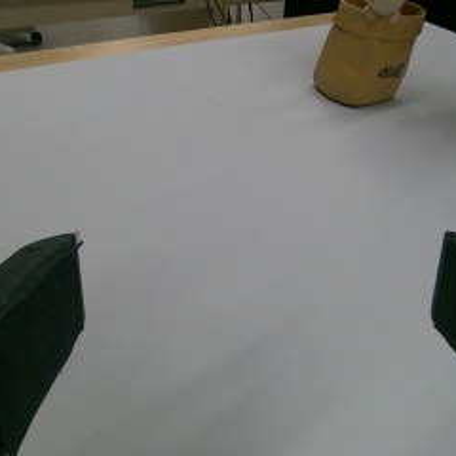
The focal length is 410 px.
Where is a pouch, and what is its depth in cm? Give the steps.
Location: (361, 67)
Opposite edges: (329, 35), (407, 64)
Apparent size = sqrt((407 - 329)^2 + (64 - 35)^2) = 83 px
Real size ≈ 7.4 cm
Depth = focal length * real size / apparent size = 410 * 7.4 / 83 = 36.6 cm
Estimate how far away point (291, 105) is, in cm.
36.7
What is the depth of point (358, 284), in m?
0.218
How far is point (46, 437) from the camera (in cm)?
15.0
